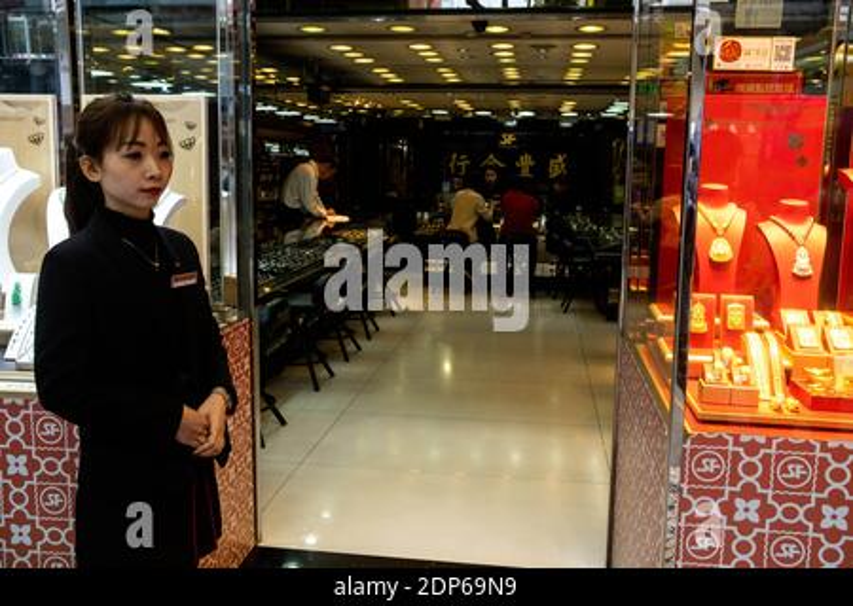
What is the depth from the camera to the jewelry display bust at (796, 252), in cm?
234.8
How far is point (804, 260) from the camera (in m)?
2.336
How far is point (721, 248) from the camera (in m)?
2.350
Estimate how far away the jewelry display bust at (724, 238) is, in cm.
236.3
